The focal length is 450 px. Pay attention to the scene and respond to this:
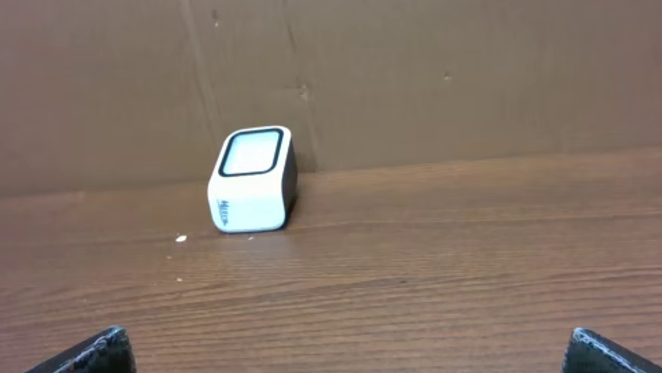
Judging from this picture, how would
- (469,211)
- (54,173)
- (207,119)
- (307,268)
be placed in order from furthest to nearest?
(54,173), (207,119), (469,211), (307,268)

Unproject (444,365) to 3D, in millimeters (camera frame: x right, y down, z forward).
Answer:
(80, 125, 307)

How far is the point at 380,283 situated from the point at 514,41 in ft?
1.136

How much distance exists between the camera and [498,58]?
0.545 metres

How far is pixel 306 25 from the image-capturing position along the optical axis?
57.4cm

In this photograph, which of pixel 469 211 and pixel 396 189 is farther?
pixel 396 189

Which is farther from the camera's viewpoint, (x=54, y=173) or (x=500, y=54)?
(x=54, y=173)

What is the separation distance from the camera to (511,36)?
532mm

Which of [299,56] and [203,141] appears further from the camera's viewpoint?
[203,141]

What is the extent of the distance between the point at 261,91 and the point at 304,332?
370 mm

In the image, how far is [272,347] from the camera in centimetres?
35.2

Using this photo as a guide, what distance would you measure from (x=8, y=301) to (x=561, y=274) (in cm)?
54.8

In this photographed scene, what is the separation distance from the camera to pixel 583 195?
18.68 inches

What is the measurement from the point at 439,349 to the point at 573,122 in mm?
389

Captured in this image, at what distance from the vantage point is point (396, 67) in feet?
1.882

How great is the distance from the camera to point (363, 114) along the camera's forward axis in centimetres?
60.9

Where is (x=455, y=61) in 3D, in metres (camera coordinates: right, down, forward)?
(0.158, -0.158, 0.557)

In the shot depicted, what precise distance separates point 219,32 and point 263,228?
0.906 ft

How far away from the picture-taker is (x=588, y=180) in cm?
50.3

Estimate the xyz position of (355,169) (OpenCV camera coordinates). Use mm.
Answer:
(36, -25, 642)

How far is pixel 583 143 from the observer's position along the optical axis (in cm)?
56.9

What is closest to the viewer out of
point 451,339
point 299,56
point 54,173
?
point 451,339

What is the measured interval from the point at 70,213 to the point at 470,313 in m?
0.591
